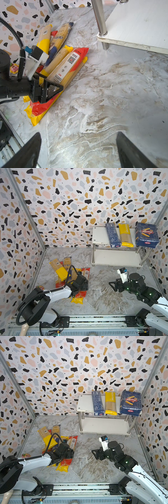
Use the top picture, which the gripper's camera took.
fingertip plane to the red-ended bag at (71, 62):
26.7 cm
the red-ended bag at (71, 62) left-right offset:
left 2.2 cm
